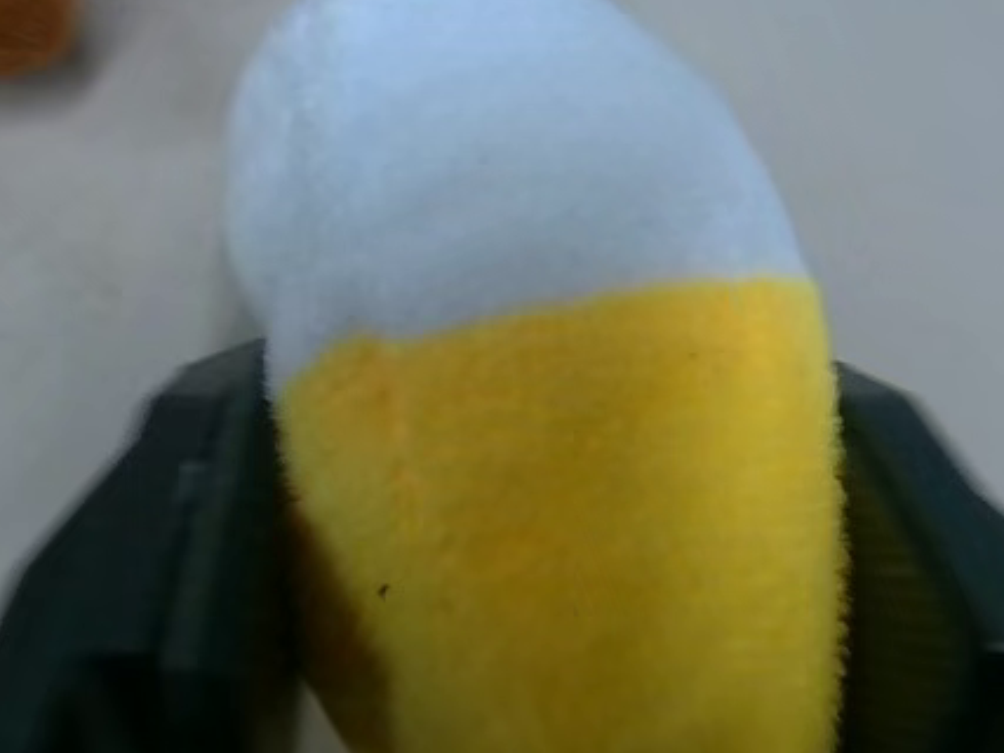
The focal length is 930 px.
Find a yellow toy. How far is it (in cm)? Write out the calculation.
Pixel: (520, 264)
Edge pixels: (283, 449), (825, 353)
Apparent size = sqrt((825 - 283)^2 + (449 - 353)^2) = 550 px
Physical size ≈ 4.3 cm
Depth = focal length * physical size / apparent size = 930 * 4.3 / 550 = 7.3 cm
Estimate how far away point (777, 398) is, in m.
0.069
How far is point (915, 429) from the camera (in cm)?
7.2
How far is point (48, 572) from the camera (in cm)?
6.1
